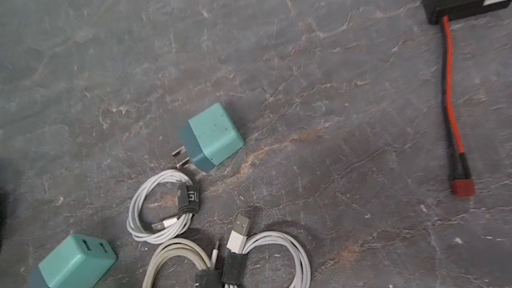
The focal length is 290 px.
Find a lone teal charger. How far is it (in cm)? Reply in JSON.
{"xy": [212, 137], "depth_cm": 25.0}
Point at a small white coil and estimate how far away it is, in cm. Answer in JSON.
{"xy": [159, 206], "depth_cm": 27.1}
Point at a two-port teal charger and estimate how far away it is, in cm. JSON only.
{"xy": [73, 267], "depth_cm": 22.7}
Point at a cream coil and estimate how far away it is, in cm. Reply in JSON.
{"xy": [179, 279], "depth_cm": 24.4}
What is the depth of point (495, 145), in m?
0.221
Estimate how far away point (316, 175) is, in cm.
24.6
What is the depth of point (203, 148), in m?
0.247
